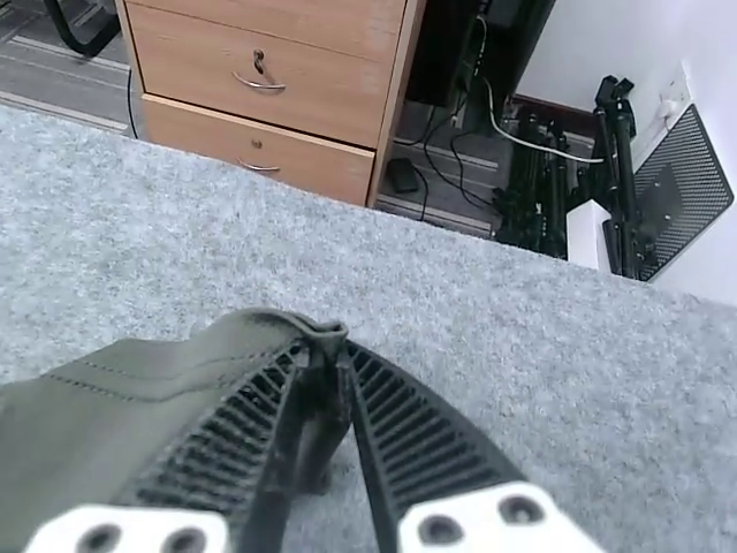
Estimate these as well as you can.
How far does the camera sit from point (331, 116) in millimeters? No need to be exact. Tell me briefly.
Close to 913mm.
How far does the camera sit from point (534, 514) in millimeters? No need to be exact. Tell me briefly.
Close to 78mm.
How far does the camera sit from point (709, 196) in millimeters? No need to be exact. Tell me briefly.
Close to 811mm.
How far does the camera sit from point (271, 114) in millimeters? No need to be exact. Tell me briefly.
Close to 933mm.
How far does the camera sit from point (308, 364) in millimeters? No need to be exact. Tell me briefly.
Close to 129mm.
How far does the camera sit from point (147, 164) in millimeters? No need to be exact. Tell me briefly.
Close to 263mm.
